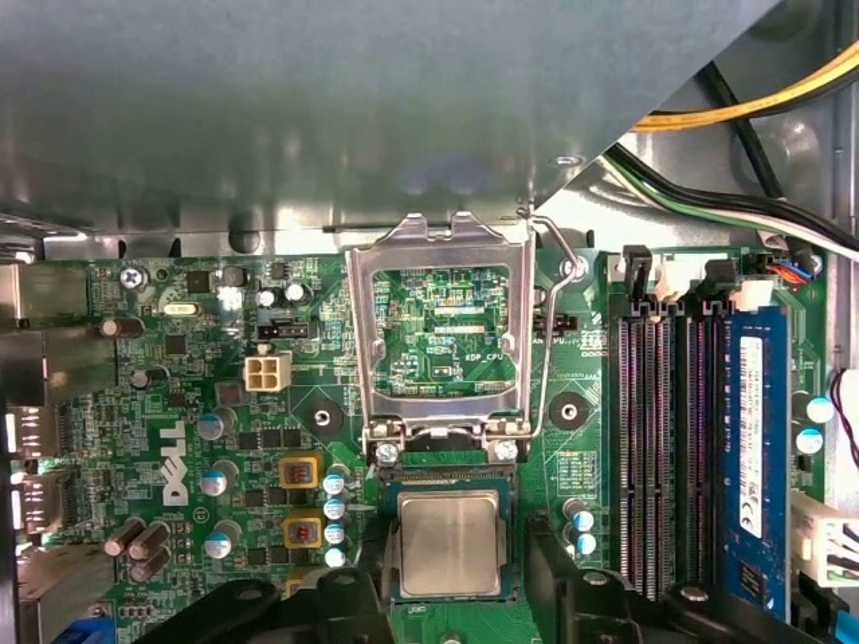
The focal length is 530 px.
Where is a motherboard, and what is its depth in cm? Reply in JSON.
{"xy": [234, 435], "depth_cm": 16.4}
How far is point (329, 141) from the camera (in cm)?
7.9
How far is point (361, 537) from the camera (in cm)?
16.5
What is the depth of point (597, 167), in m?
0.169
